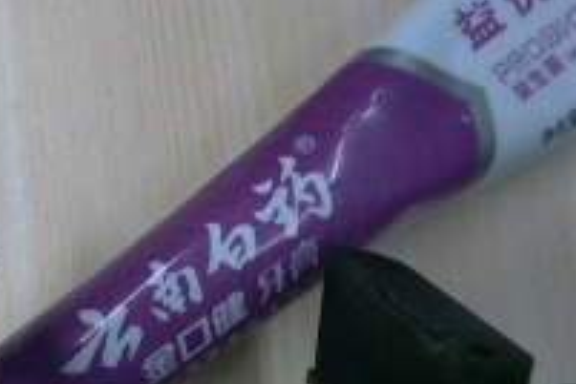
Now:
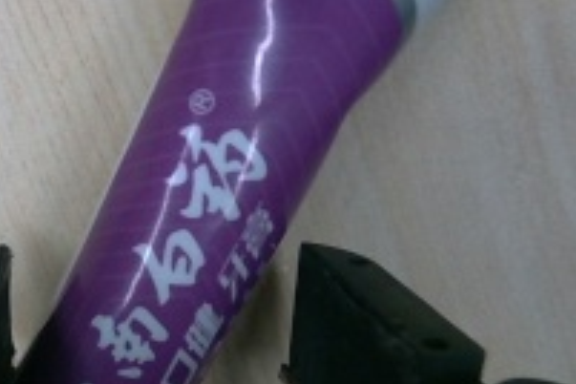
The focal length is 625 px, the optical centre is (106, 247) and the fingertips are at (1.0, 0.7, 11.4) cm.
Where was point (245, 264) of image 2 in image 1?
[283, 279]
